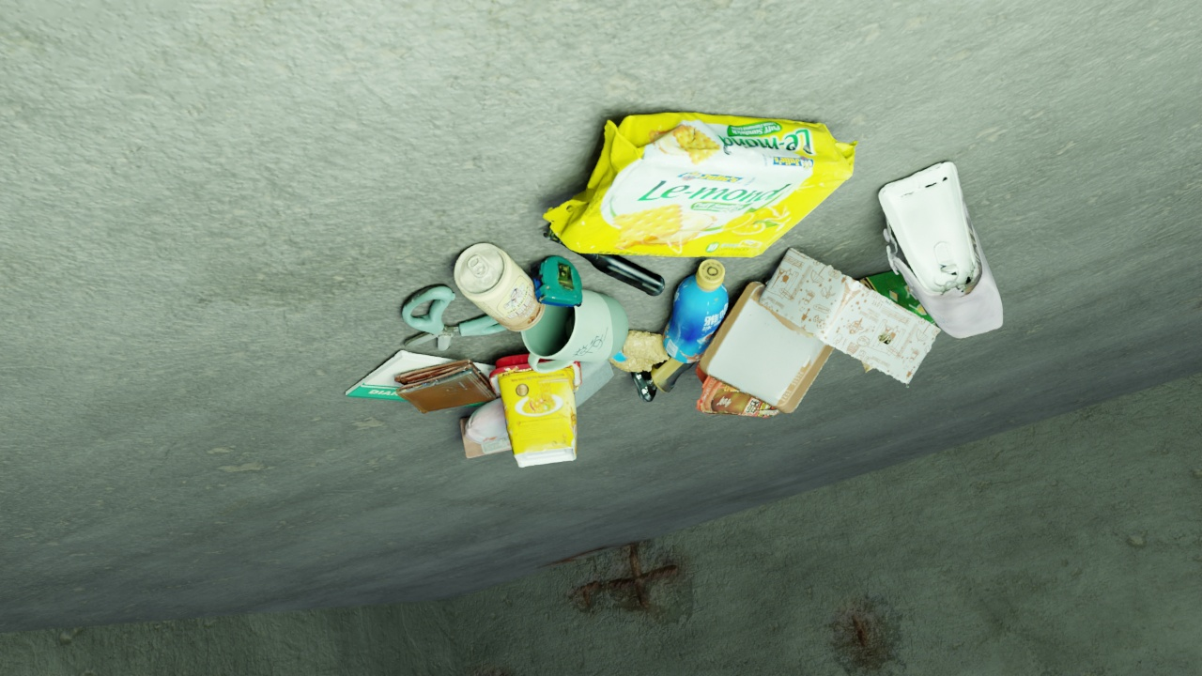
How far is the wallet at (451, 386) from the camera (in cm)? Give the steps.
Opposite edges: (397, 394), (488, 378)
True size: about 11.8 cm
Size in pixels = sqrt((488 - 397)^2 + (394 - 378)^2) = 92 px
Focal length: about 860 px
Depth = focal length * true size / size in pixels = 860 * 11.8 / 92 = 110.3 cm
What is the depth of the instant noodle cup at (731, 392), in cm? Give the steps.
Opposite edges: (742, 293), (761, 416)
True size: about 17.0 cm
Size in pixels = sqrt((761 - 742)^2 + (416 - 293)^2) = 124 px
Depth = focal length * true size / size in pixels = 860 * 17.0 / 124 = 117.9 cm
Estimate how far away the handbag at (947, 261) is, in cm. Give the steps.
Opposite edges: (911, 174), (966, 337)
True size: about 19.3 cm
Size in pixels = sqrt((966 - 911)^2 + (337 - 174)^2) = 172 px
Depth = focal length * true size / size in pixels = 860 * 19.3 / 172 = 96.5 cm
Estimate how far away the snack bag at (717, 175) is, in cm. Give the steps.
Opposite edges: (544, 216), (853, 143)
True size: about 28.2 cm
Size in pixels = sqrt((853 - 544)^2 + (216 - 143)^2) = 318 px
Depth = focal length * true size / size in pixels = 860 * 28.2 / 318 = 76.3 cm
